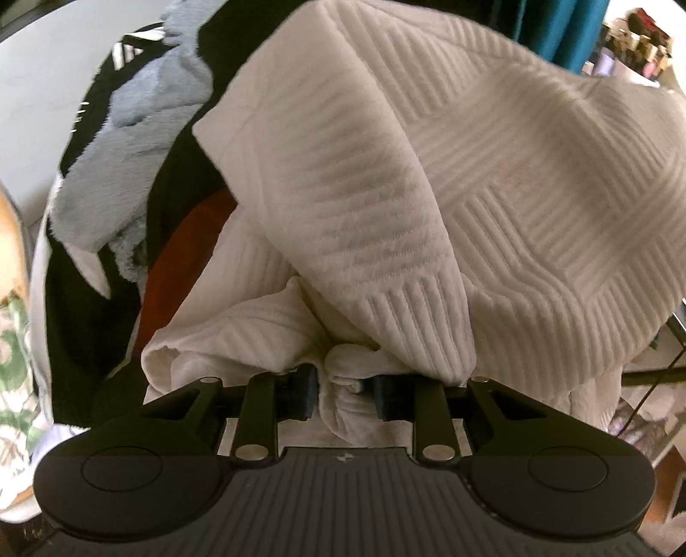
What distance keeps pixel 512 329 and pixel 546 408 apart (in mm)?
40

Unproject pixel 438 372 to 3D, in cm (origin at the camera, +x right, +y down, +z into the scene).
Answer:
(2.9, 2.8, 9.3)

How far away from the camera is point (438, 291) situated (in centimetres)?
9.2

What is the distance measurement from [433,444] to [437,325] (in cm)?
4.0

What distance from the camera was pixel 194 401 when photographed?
2.98 inches

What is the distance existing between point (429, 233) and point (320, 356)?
5.7 centimetres

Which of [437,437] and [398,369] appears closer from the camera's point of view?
[437,437]

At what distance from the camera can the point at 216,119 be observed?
4.30 inches

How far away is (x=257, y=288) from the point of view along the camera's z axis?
0.121 m

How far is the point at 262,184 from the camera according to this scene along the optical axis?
0.337 ft

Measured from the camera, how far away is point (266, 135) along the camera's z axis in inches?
3.94

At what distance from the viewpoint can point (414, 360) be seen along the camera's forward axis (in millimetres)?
93

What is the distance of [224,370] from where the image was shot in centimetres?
10.3

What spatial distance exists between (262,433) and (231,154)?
0.095 meters

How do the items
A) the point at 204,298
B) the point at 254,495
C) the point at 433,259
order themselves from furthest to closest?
the point at 204,298 > the point at 433,259 > the point at 254,495

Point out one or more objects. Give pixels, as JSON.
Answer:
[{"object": "white textured sweater", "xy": [493, 180]}]

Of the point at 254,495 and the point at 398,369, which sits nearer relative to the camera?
the point at 254,495

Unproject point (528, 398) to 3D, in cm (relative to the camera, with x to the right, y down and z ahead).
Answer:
(5.3, 3.3, 7.6)
